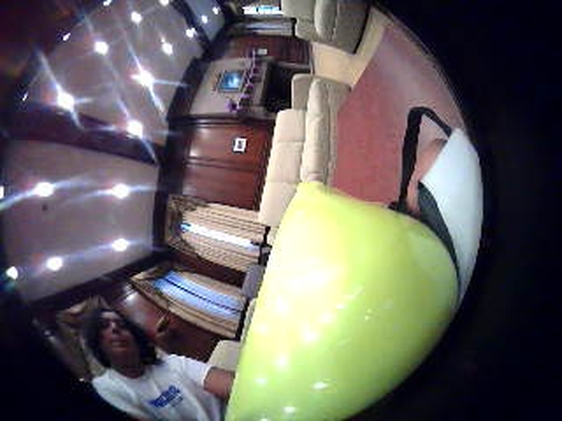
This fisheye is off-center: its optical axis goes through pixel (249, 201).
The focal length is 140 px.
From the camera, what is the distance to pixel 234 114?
119.50 inches

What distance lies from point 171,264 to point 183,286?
1112 millimetres

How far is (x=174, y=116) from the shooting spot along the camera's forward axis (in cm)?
337.5

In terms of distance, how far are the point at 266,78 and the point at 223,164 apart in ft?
8.140

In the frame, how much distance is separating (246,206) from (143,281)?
3.405 m

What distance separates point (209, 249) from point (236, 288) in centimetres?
128.8

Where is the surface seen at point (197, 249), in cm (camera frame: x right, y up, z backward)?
(-144.5, -136.8, -354.8)

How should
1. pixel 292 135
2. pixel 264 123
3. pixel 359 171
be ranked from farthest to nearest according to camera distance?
pixel 264 123
pixel 292 135
pixel 359 171

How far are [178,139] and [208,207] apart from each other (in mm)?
2327

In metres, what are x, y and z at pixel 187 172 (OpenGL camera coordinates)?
(-1.739, 0.806, -3.568)

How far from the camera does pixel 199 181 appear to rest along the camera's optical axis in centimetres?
349.8

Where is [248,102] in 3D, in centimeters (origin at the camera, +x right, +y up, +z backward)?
(-1.7, 246.9, -291.6)

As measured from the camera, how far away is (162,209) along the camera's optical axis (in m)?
3.788

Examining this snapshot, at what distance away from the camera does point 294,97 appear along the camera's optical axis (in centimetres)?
132.6

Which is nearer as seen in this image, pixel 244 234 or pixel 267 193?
pixel 267 193

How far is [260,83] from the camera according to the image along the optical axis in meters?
2.807

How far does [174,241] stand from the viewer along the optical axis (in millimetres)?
3688

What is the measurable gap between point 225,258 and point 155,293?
6.632ft

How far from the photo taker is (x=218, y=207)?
3.354m

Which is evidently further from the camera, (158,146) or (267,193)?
(158,146)

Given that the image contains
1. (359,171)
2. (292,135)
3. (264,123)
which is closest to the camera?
(359,171)

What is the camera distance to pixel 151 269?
318.1 centimetres

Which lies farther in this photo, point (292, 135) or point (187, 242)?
point (187, 242)
